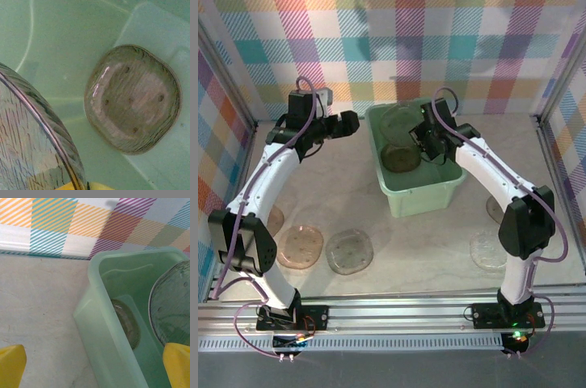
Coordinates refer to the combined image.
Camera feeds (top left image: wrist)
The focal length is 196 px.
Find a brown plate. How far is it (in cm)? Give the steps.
Position in the image: (133, 99)
Endpoints: (94, 69), (169, 129)
Span in pixels = √((169 - 94)² + (129 - 69)²) = 96 px
Physical span ≈ 14.3 cm
Depth = focal length × physical span / span in pixels = 196 × 14.3 / 96 = 29.2 cm
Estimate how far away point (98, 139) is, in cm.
32.6
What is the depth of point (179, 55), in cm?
24.2
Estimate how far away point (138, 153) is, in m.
0.28
